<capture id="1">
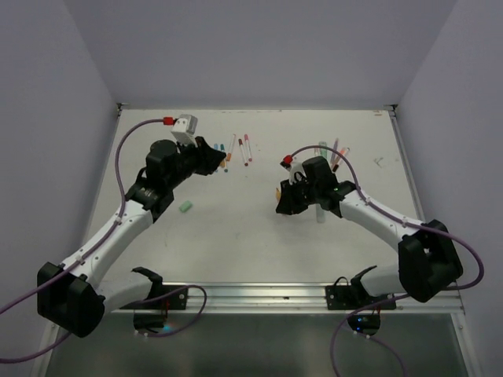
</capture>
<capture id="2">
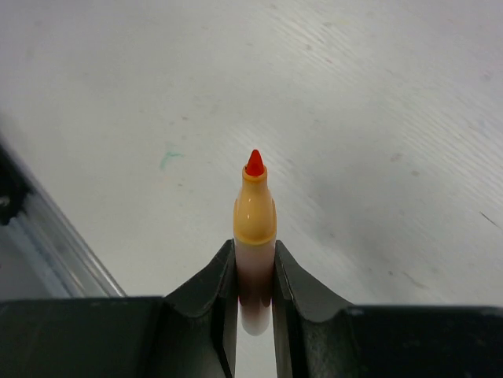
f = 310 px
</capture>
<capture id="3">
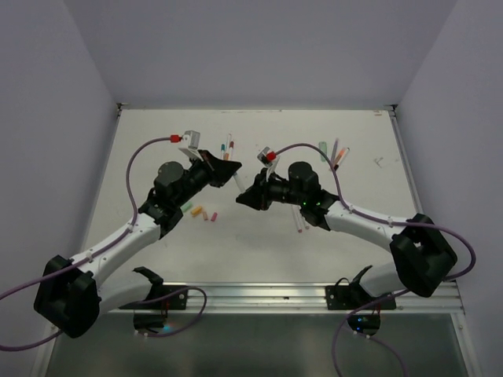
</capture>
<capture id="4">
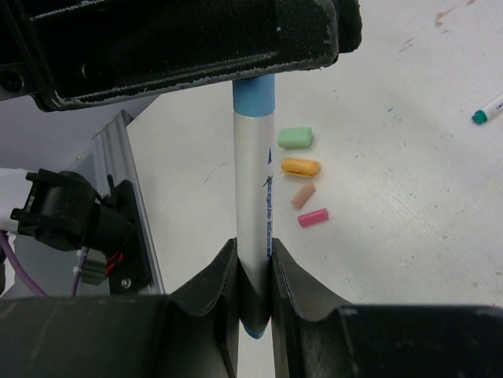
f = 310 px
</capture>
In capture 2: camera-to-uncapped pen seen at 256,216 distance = 3.6 in
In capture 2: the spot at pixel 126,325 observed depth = 1.3 in
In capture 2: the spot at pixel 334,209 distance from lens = 8.6 in
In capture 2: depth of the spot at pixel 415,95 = 7.5 in
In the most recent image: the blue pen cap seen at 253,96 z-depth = 3.6 in
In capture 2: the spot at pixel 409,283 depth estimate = 8.0 in
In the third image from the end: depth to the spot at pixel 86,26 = 11.9 in
